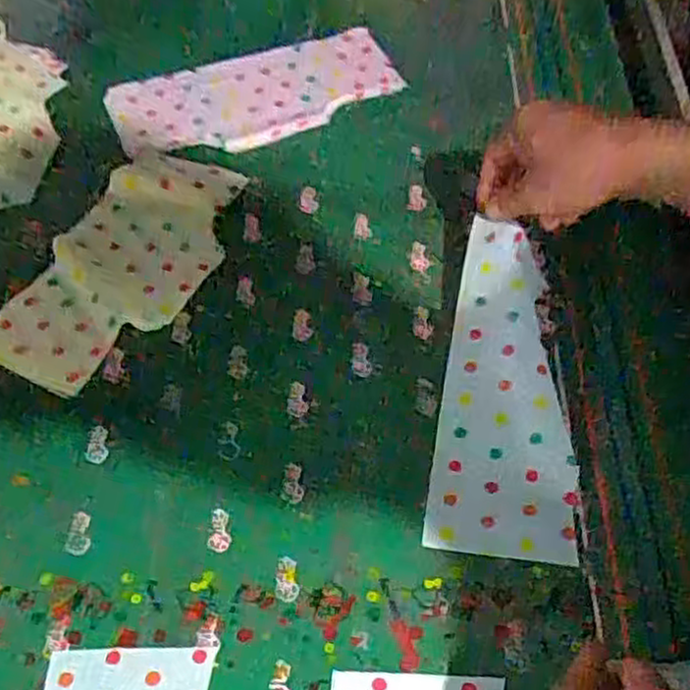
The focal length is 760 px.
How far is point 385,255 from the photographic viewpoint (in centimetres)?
73.0

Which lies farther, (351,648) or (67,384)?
(67,384)

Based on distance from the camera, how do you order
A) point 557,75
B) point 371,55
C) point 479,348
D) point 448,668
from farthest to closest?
point 557,75, point 371,55, point 479,348, point 448,668

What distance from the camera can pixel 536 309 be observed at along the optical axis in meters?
0.62

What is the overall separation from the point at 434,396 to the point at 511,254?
136 mm

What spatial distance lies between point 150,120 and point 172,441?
1.313 feet

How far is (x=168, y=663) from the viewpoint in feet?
1.56

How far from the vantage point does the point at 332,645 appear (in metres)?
0.47

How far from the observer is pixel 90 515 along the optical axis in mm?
556

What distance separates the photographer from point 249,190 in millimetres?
779

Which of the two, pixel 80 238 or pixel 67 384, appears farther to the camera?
pixel 80 238

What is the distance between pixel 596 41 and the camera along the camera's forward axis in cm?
94.2

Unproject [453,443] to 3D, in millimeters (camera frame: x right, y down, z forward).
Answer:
(83, 76, 569)

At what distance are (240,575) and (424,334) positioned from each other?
24.8 centimetres

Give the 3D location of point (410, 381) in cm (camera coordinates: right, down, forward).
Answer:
(5.3, 3.1, 60.5)

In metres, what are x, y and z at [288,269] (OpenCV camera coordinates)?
(-0.050, -0.063, 0.709)

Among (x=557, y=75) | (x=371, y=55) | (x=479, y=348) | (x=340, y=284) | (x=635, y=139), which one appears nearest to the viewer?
(x=635, y=139)

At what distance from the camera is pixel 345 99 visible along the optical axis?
2.825ft

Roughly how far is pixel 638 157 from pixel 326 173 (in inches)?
13.26

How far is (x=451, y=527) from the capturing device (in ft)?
1.73

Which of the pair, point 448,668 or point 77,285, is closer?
point 448,668

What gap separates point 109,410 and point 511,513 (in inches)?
12.86

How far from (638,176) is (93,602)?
0.48 m
